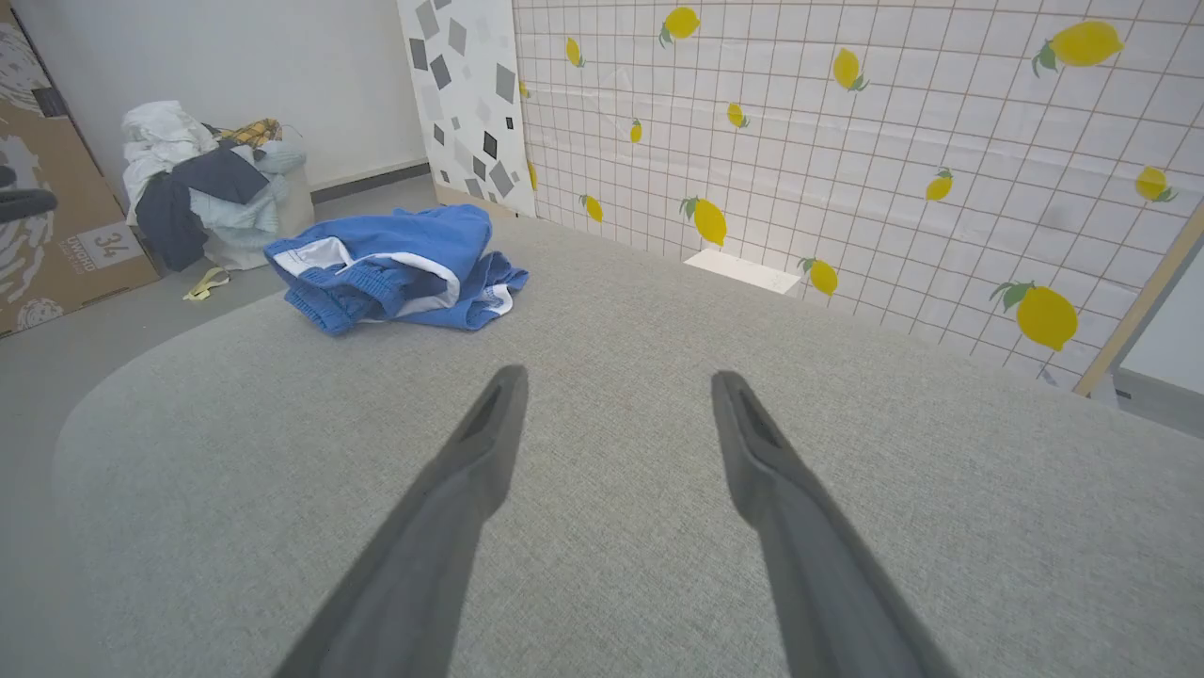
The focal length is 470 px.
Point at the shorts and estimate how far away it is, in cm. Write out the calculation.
Position in the image: (395, 266)
Opposite edges: (286, 282), (510, 264)
Apparent size = sqrt((510 - 286)^2 + (282 - 264)^2) = 225 px
Physical size: about 18.2 cm
Depth = focal length * physical size / apparent size = 470 * 18.2 / 225 = 38.0 cm
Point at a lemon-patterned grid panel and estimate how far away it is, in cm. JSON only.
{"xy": [847, 141], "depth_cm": 75.4}
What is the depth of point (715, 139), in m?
0.900
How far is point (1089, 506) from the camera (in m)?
0.233
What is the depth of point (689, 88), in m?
0.888
